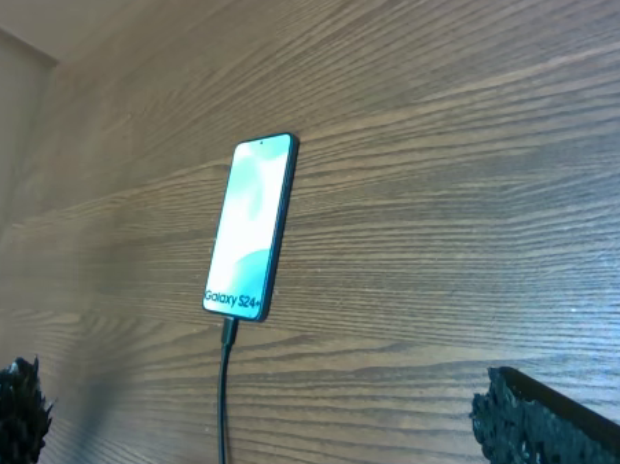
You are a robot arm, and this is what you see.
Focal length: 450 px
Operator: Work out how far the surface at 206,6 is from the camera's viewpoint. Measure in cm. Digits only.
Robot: 55.3
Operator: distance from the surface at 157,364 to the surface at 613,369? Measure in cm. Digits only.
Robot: 35.6
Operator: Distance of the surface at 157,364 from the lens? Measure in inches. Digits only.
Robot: 16.5
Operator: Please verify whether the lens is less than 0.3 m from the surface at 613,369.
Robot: yes
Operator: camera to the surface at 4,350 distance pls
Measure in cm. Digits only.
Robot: 68.4
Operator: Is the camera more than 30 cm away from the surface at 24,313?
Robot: yes
